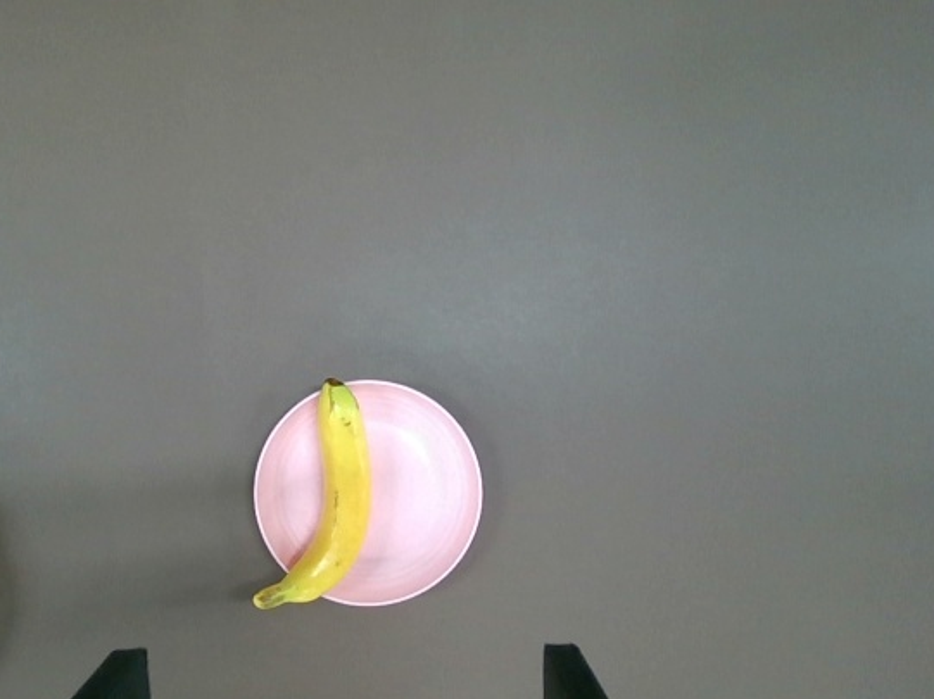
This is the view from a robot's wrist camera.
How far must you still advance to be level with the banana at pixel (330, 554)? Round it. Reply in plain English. Only counting the approach direction, the banana at pixel (330, 554) is forward of the fingertip plane by 0.38 m.
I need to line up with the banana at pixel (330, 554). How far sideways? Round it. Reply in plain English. Lining my fingers up with the banana at pixel (330, 554) takes a sideways move of 0.04 m left.
